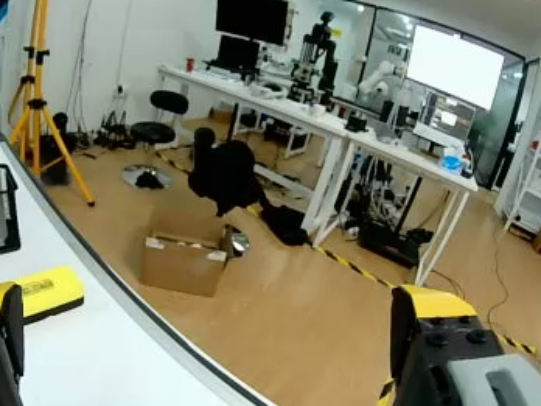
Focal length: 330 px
[request] Distance of the spot at pixel <156, 25> relative to the spot at pixel <97, 296>? Give it in feet. Return JSON.
[reply] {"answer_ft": 10.2}
[request] Is the distance from the camera to the spot at pixel <358, 260> greater than the distance to the spot at pixel <156, 25>? Return JSON.
[reply] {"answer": false}
[request] Is the camera more than 10 feet away from the spot at pixel <445, 209>? Return JSON.
[reply] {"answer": false}
[request] Checking: how far is the spot at pixel <487, 136> from my camera right now? Give it in feet. Return JSON.
[reply] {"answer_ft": 15.8}
